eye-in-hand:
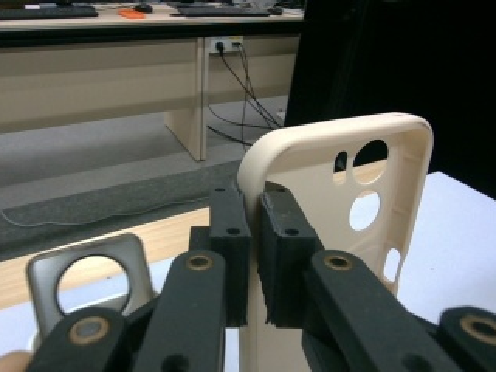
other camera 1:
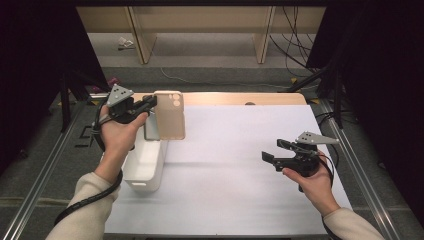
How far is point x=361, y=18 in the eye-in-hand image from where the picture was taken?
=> 1.29 m
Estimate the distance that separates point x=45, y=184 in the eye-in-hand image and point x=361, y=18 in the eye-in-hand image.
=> 1.61 m
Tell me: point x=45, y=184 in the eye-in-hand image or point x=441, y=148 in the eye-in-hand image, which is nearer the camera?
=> Point x=441, y=148 in the eye-in-hand image
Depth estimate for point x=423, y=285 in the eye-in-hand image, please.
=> 0.41 m
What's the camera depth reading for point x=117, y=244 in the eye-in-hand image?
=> 0.24 m
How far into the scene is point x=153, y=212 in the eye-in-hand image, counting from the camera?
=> 1.52 m
